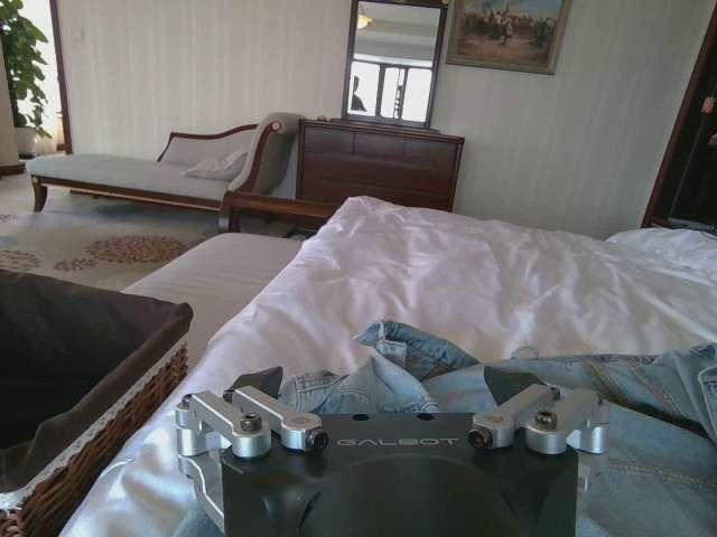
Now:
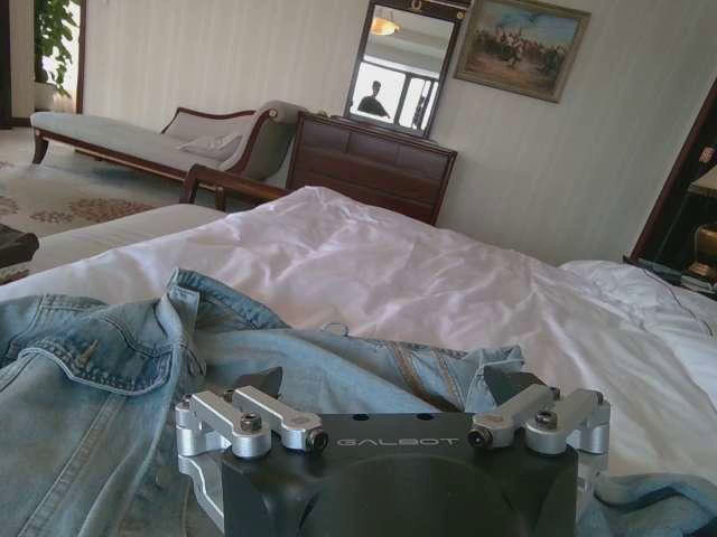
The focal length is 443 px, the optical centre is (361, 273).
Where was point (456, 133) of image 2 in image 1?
[456, 119]
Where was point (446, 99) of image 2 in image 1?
[442, 86]
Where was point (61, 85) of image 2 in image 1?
[40, 127]
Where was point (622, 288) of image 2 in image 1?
[686, 253]
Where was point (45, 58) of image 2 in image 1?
[19, 102]
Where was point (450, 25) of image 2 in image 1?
[436, 11]
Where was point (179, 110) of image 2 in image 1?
[172, 135]
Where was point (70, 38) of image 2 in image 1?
[42, 77]
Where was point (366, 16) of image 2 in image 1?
[351, 13]
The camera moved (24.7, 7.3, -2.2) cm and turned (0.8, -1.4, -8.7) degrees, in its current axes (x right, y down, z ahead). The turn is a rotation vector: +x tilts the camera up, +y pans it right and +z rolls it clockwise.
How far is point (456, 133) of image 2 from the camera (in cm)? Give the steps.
Match in image 1: (456, 119)
Lens distortion: small
With the camera's turn undone = (456, 119) rotated by (-0.8, 1.4, 8.7) degrees = (489, 142)
Shift in x = 489 - 456 = 33 px
Pixels from centre = 489 - 361 = 128 px
Depth = (focal length * move right - pixels from centre * move ahead) / shift = (443 * 24.7 - 128 * (-2.2)) / 33 = (10942.1 - (-281.6)) / 33 = 11223.7 / 33 = 340.1 cm
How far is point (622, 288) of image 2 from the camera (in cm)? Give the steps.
Match in image 1: (686, 253)
Lens distortion: small
With the camera's turn undone = (686, 253) rotated by (-0.8, 1.4, 8.7) degrees = (702, 310)
Shift in x = 702 - 622 = 80 px
Pixels from centre = 702 - 361 = 341 px
Depth = (focal length * move right - pixels from centre * move ahead) / shift = (443 * 24.7 - 341 * (-2.2)) / 80 = (10942.1 - (-750.2)) / 80 = 11692.3 / 80 = 146.2 cm
